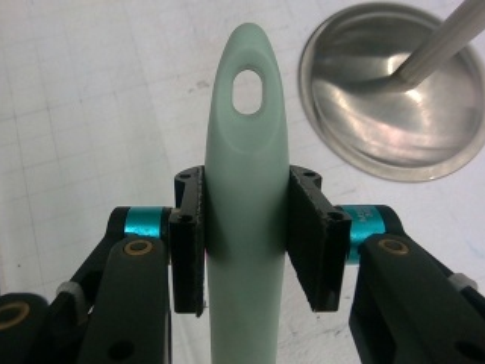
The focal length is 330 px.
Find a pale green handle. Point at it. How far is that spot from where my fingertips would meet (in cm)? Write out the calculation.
Where the fingertips would meet: pixel (236, 200), depth ~ 11.2 cm
Pale green handle: pixel (247, 149), depth ~ 8.6 cm
Forward = object depth - fingertip depth = 8.6 - 11.2 = -2.6 cm
Right of the fingertips ~ 0.1 cm
Down from the fingertips ~ -1.5 cm
Total distance = sqrt(forward**2 + right**2 + down**2) = sqrt((-2.6)**2 + 0.1**2 + (-1.5)**2) = 3.0 cm
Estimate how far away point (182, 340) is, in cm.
19.5
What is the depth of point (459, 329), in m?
0.047
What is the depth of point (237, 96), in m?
0.237
